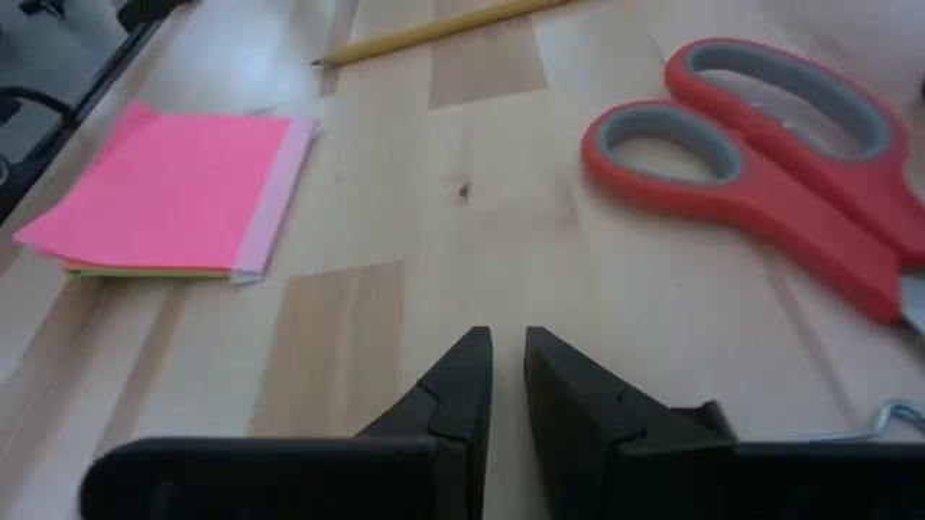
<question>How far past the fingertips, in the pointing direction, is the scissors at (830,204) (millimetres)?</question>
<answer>17 mm.</answer>
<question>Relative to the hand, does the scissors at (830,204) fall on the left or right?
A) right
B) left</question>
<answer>A</answer>
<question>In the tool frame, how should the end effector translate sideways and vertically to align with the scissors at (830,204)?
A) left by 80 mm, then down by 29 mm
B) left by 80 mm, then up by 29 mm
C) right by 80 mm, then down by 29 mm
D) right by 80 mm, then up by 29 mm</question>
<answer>D</answer>
